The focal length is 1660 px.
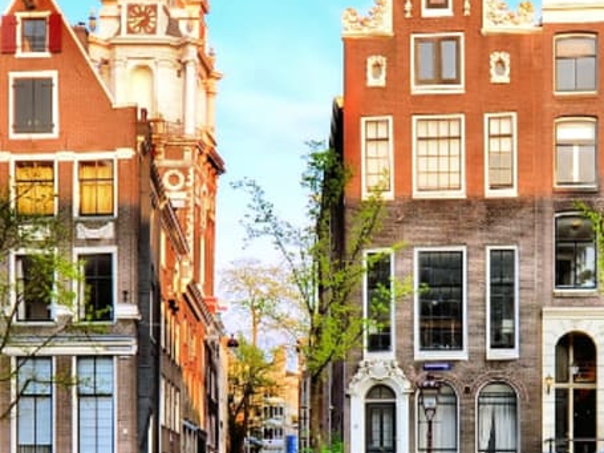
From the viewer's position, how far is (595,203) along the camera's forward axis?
5721 cm

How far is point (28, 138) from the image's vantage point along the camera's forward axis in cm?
5975

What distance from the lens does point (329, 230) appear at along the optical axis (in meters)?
59.8

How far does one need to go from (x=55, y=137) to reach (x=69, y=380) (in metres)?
9.94

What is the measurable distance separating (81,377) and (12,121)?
972 centimetres

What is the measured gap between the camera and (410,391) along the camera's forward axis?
5640 cm

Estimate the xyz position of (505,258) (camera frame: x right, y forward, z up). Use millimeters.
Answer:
(6936, 57120, -1095)

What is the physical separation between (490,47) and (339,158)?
21.2ft

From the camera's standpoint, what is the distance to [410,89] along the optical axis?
189 ft

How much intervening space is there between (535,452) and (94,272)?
16686 millimetres

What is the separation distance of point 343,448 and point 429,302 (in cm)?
581

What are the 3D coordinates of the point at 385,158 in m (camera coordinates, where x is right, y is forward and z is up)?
(2.88, 57.47, 2.33)

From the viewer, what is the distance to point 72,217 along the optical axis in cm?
5928

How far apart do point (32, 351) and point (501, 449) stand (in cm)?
1662

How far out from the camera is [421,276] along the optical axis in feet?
187

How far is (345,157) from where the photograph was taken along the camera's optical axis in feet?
189

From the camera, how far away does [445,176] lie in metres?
57.4

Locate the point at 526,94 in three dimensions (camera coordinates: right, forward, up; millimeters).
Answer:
(7680, 57442, 4502)
